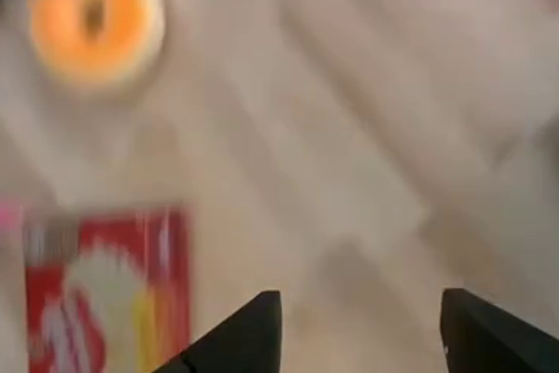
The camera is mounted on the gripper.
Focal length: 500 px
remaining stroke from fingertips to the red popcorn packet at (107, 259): 17 centimetres
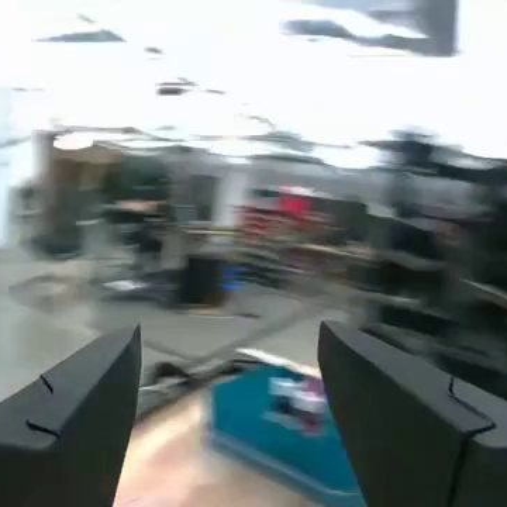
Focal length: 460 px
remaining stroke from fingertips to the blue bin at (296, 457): 29 centimetres
